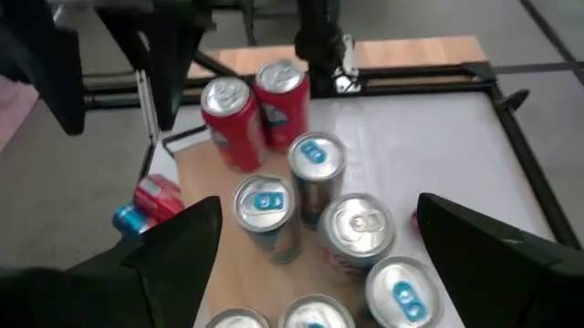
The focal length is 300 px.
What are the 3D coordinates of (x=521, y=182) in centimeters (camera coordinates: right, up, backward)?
(41.6, -3.6, -52.9)

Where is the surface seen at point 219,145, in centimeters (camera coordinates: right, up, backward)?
(-8.6, 2.1, -35.6)

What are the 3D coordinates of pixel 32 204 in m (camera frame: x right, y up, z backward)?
(-1.383, -0.225, -1.562)

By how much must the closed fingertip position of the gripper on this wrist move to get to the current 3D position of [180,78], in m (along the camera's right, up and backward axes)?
(-0.082, 0.073, -0.081)

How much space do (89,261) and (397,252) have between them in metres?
0.490

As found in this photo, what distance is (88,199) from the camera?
155.1 centimetres

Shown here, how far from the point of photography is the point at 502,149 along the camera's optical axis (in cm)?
56.8

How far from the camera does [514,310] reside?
0.222 ft

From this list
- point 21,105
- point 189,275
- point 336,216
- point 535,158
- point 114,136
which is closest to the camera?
point 189,275

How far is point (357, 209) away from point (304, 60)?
42.2cm

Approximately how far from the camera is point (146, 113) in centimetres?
61.6

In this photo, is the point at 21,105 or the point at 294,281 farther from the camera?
the point at 21,105

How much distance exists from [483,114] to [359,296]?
506 mm

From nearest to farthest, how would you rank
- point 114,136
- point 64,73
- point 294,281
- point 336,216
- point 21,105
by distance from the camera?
point 64,73 → point 336,216 → point 294,281 → point 114,136 → point 21,105

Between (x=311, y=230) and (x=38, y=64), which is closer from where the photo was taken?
(x=38, y=64)

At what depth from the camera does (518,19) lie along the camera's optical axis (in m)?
2.080

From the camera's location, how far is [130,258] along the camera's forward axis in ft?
0.199

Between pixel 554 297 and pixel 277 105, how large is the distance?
29.6cm

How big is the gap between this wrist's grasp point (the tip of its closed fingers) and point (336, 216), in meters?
0.139

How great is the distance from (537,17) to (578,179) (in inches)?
52.83

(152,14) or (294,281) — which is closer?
(152,14)

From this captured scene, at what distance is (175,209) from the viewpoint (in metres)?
0.481

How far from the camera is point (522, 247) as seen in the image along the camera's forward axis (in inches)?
2.77

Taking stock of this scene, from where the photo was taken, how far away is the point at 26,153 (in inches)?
68.97

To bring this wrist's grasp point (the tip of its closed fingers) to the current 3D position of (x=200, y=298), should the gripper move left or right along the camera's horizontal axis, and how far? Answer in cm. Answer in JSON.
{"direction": "left", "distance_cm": 3.7}

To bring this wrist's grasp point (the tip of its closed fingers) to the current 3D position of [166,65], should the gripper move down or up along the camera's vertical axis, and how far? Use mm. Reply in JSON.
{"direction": "up", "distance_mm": 75}

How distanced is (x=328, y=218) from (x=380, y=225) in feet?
0.137
